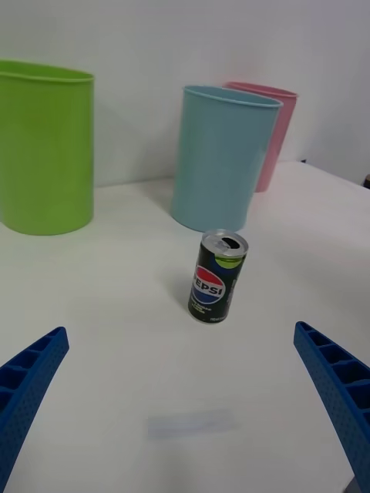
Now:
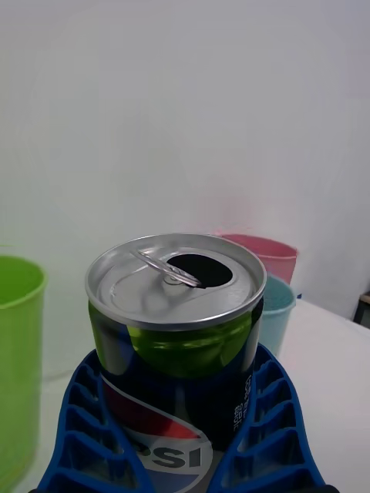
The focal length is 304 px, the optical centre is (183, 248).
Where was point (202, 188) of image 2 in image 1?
[219, 28]
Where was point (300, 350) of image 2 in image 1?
[293, 190]
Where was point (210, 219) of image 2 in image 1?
[225, 63]
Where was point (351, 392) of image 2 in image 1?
[326, 213]
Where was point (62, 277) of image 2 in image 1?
[101, 98]
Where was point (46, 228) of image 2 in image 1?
[88, 49]
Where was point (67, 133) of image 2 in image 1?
out of view
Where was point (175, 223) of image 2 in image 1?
[193, 61]
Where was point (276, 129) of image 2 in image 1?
out of view
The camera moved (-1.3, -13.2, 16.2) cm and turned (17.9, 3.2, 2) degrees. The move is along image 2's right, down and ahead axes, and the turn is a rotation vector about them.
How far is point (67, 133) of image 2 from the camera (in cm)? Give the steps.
Match in image 1: out of view, so can't triangulate
Depth ≈ 39.5 cm
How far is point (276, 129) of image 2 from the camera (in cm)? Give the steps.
Match in image 1: out of view, so can't triangulate
Depth ≈ 66.6 cm
